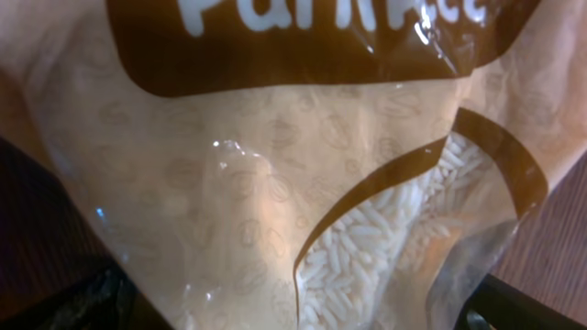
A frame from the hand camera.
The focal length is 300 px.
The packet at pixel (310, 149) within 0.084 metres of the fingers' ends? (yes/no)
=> Yes.
